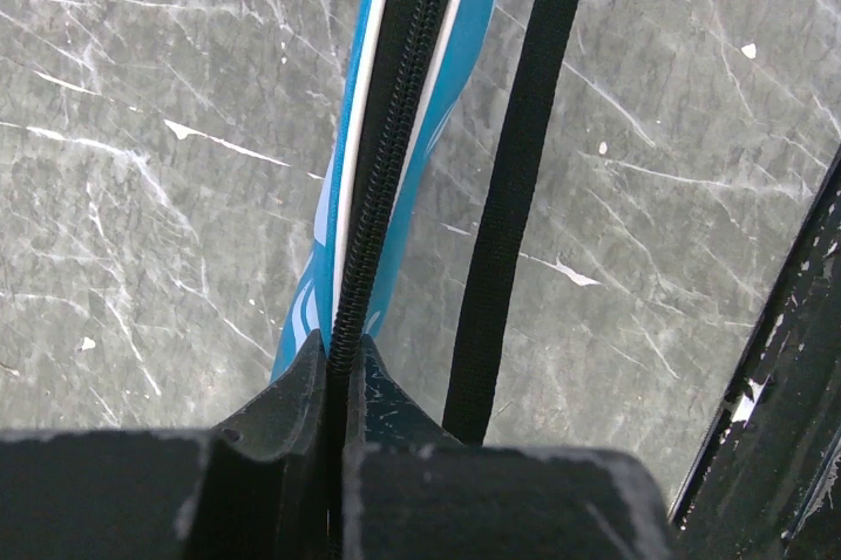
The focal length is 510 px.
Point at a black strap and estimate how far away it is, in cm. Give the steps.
Location: (485, 345)
Opposite edges: (483, 213), (525, 222)
Apparent span = sqrt((525 - 483)^2 + (222 - 213)^2) = 43 px
Physical span ≈ 2.9 cm
Depth = focal length * physical span / apparent span = 510 * 2.9 / 43 = 34.4 cm
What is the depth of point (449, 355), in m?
0.353
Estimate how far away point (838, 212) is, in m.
0.317
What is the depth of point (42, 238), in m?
0.388
